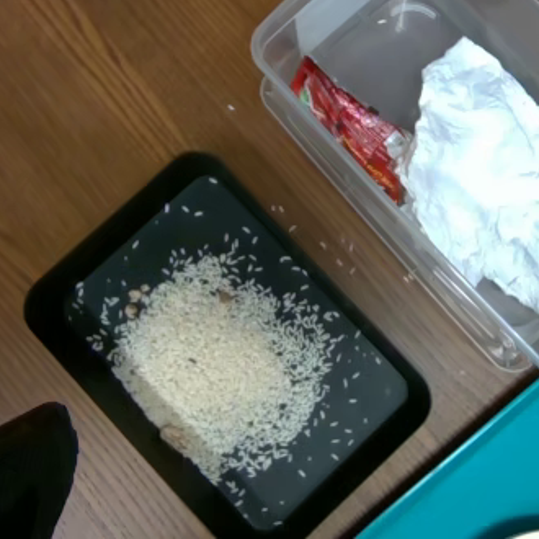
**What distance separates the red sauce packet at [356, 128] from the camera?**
42.9 cm

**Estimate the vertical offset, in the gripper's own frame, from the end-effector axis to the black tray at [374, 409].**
down 23.1 cm

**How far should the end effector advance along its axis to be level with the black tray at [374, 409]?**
25.4 cm

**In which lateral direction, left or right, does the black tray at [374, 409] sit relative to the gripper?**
right

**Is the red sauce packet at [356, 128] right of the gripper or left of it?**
right

